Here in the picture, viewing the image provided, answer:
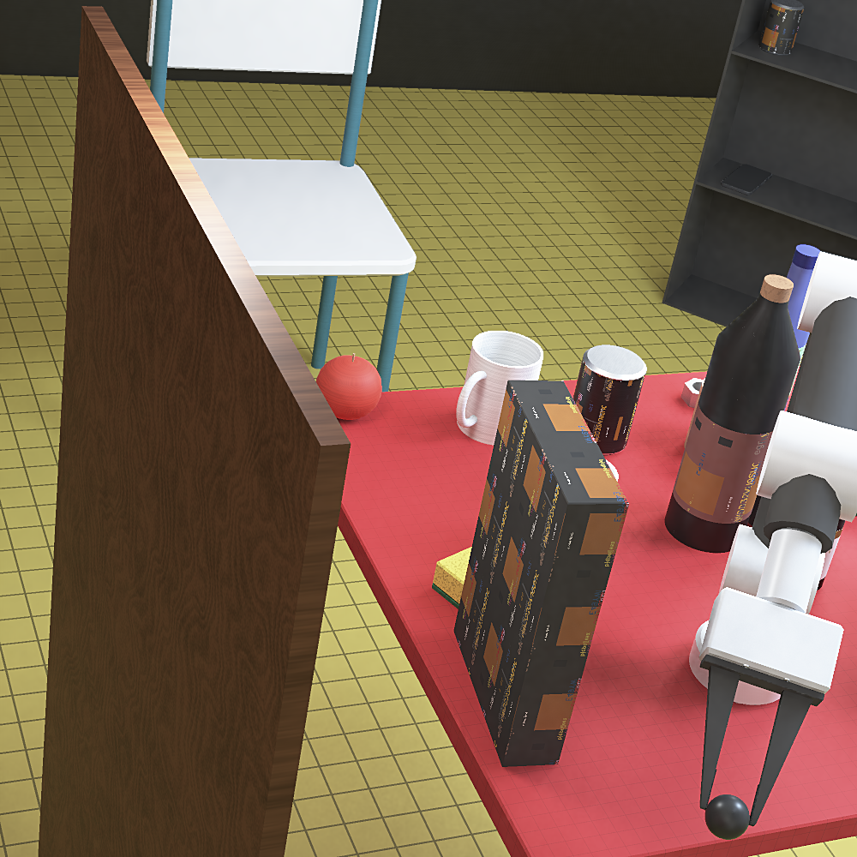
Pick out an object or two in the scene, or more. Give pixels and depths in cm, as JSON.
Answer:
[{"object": "ball", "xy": [727, 817], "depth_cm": 130.0}, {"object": "mug", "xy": [491, 378], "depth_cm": 190.8}]

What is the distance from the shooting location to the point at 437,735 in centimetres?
265.7

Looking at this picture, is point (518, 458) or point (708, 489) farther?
point (708, 489)

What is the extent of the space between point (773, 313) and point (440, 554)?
41.9cm

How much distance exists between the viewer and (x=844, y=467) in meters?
1.41

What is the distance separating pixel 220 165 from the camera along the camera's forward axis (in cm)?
319.8

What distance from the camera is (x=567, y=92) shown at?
5109mm

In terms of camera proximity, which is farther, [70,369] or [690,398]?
[690,398]

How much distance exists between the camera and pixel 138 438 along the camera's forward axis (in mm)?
1533

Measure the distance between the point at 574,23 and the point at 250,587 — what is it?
4.02m

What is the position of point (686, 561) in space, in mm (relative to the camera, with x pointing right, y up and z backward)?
(277, -143, -1819)

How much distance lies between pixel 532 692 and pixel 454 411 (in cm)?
59.4

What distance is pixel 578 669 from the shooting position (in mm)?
1460

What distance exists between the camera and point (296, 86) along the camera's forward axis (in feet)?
15.79

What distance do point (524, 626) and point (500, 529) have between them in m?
0.10

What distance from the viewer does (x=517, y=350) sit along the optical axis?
1.97 m

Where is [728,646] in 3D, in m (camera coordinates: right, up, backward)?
(0.239, -0.174, -1.357)
